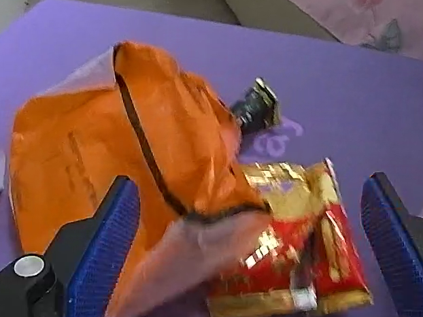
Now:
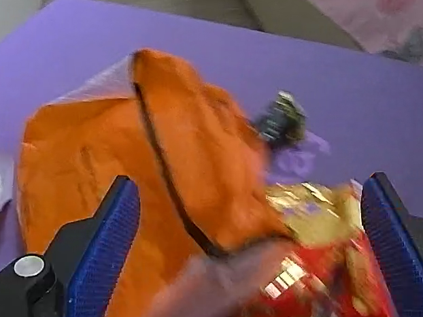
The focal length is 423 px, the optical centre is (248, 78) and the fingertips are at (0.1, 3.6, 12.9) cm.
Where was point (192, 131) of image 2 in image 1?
[170, 113]
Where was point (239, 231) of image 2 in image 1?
[214, 200]
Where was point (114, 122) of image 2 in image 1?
[98, 110]
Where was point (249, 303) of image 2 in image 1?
[228, 273]
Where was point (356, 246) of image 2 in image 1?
[329, 219]
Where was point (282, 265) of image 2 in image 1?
[259, 239]
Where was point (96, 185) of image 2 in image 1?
[83, 167]
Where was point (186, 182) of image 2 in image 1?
[165, 158]
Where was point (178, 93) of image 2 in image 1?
[157, 80]
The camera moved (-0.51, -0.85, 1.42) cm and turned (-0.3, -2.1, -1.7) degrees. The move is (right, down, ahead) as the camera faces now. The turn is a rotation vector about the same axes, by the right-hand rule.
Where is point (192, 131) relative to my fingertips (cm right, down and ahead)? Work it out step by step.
Match in image 1: (170, 113)
Lens distortion: small
Corrected for the turn = (170, 113) rotated by (0.3, 2.1, 1.7) degrees = (185, 108)
Disparity in y = 108 - 131 = -23 px
Pixels from centre = 108 - 78 = 30 px
Depth = (focal length * move down - pixels from centre * move ahead) / disparity = (423 * (-0.85) - 30 * 1.42) / (-23) = (-359.55 - 42.6) / (-23) = -402.15 / (-23) = 17.5 cm
Right of the camera = (x - centre x) * depth / focal length = (192 - 248) * 17.5 / 423 = -2.3 cm
Down from the camera = (y - centre y) * depth / focal length = (131 - 78) * 17.5 / 423 = 2.2 cm
Offset = (right, down, depth) - fingertips = (-2.3, 2.2, 17.5) - (0.1, 3.6, 12.9) = (-2.4, -1.4, 4.6) cm
Would the fingertips close on that exact spot? no
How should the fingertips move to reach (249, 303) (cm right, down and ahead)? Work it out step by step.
Match in image 1: (228, 273)
Lens distortion: too large to triangulate
Estimated depth ~ 15.5 cm
Right of the camera ~ 0.0 cm
Down from the camera ~ 9.1 cm
Offset = (right, down, depth) - fingertips = (0.0, 9.1, 15.5) - (0.1, 3.6, 12.9) = (-0.1, 5.5, 2.6) cm
Would the fingertips close on that exact spot? no
